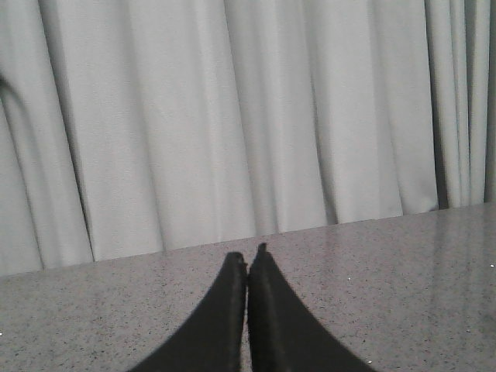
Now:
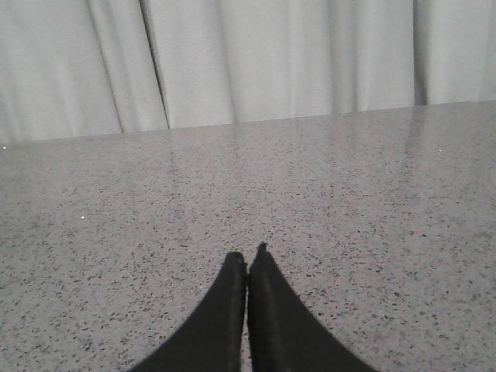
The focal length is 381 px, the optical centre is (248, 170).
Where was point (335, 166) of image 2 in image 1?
hidden
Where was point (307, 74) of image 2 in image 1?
[230, 202]
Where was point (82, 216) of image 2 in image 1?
out of view
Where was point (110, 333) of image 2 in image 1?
out of view
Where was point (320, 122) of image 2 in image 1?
[245, 247]
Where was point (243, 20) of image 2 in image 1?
[169, 157]
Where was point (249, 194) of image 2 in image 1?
hidden
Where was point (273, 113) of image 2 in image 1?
[201, 238]
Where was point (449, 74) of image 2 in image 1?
[352, 196]
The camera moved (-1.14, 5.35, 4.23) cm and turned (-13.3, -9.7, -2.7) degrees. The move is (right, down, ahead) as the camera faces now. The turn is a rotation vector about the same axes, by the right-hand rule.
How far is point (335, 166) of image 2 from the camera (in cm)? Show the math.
Match in image 1: hidden, so can't triangulate
Depth ≈ 42.1 cm
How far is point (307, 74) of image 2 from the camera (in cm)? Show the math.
Match in image 1: (230, 202)
Lens distortion: small
Corrected for the turn = (230, 202) rotated by (13.3, 9.7, 2.7) degrees = (296, 113)
Disparity in y = 113 - 74 = 39 px
Pixels from centre = 113 - 170 = -57 px
Depth = (focal length · move down - pixels from centre · move ahead) / disparity = (381 · 5.35 - (-57) · 4.23) / 39 = (2038.35 - (-241.11)) / 39 = 2279.46 / 39 = 58.4 cm
